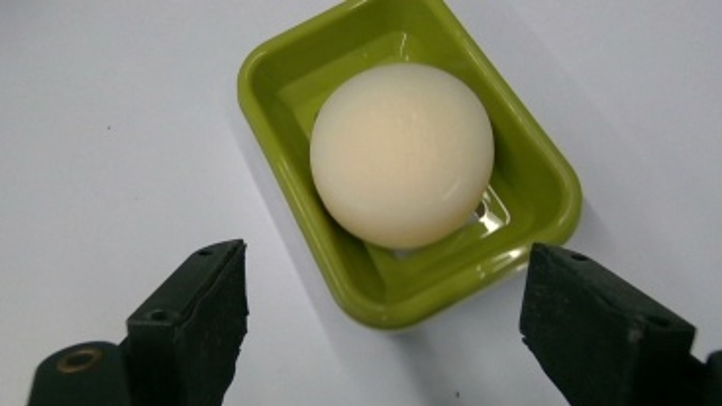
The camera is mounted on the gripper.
Camera distance of the cream ball at (403, 153) in cm? Roughly is fine. Answer: 15 centimetres
How wide do my fingers need to spread to hold the cream ball at (403, 153) in cm? Roughly is fine. Answer: 6 centimetres
